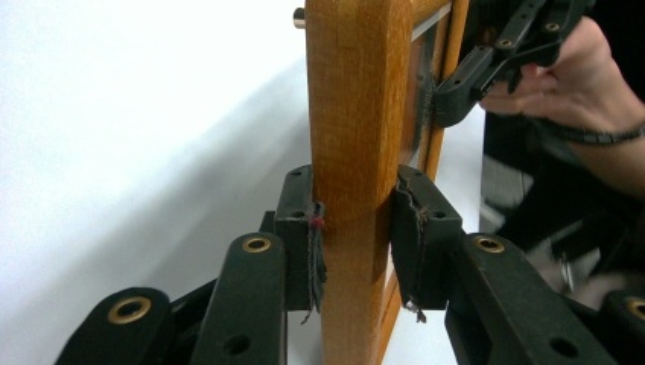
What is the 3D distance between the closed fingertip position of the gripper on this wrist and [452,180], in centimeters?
24.1

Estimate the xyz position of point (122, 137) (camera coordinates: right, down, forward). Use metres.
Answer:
(-0.131, -0.030, 0.215)

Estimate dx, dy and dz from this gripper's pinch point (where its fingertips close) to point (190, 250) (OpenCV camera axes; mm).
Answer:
(-84, 31, 74)

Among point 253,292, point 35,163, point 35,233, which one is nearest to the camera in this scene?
point 253,292

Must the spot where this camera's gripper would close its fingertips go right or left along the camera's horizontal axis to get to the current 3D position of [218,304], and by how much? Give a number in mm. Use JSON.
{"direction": "left", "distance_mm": 27}

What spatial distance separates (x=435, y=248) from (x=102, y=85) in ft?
0.844

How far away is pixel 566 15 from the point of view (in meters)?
0.168

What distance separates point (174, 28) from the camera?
307mm

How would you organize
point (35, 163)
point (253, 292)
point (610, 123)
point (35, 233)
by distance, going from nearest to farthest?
1. point (253, 292)
2. point (35, 233)
3. point (35, 163)
4. point (610, 123)

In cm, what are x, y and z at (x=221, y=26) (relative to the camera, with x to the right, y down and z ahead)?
(-10.5, -16.1, 33.9)

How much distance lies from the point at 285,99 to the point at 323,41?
9.34 inches

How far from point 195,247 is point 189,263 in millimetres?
11

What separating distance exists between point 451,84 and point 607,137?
229 millimetres

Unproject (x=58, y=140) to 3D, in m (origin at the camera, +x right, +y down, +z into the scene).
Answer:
(-0.159, -0.025, 0.197)

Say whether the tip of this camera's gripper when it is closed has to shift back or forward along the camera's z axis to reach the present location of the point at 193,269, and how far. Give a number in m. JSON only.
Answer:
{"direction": "forward", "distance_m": 0.068}

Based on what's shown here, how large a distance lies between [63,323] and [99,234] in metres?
0.045

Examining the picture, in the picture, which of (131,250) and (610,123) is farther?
(610,123)

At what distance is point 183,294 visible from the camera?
0.172 m

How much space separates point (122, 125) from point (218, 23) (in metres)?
0.177

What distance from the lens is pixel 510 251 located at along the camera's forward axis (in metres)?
0.069

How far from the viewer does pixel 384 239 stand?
0.095 m

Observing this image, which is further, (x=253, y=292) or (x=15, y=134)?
(x=15, y=134)

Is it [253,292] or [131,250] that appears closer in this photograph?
[253,292]

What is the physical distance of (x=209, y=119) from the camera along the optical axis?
25.3 centimetres

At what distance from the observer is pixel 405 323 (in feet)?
0.688

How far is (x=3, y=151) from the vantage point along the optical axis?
7.14 inches

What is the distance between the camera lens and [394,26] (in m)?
0.071
